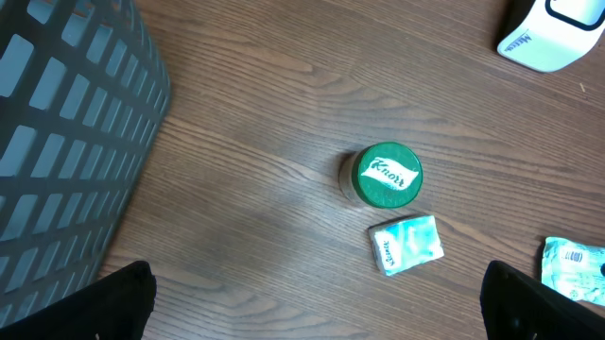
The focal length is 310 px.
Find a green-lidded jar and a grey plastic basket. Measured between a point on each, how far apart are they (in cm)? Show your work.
Green-lidded jar: pixel (381, 178), depth: about 29.4 cm
Grey plastic basket: pixel (85, 81), depth: about 17.9 cm
Gap in the image plane: about 21.2 cm
Depth gap = 29.4 - 17.9 = 11.5 cm
Total distance = sqrt(gap in the image plane^2 + depth gap^2) = sqrt(21.2^2 + 11.5^2) = 24.1 cm
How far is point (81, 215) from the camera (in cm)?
23.3
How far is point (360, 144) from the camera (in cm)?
38.3
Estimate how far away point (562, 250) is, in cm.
38.8
